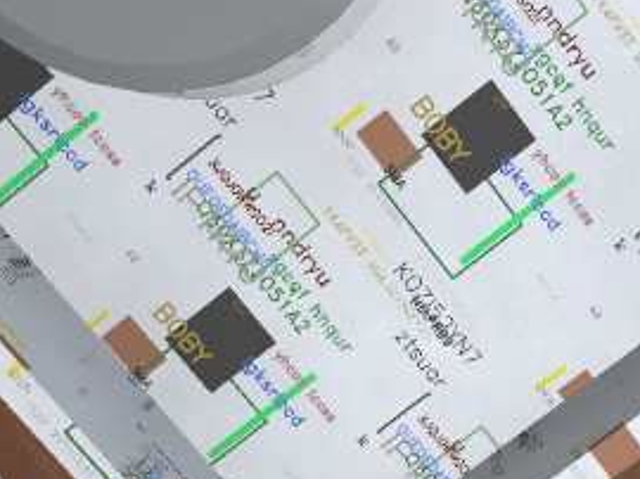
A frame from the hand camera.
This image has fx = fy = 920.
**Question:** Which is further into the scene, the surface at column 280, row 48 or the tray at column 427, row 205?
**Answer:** tray at column 427, row 205

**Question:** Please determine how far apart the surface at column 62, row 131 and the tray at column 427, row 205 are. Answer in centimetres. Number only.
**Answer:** 7.4

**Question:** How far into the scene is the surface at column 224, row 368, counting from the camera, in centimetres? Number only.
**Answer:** 19.7

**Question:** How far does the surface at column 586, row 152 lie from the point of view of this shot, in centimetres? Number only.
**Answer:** 18.3

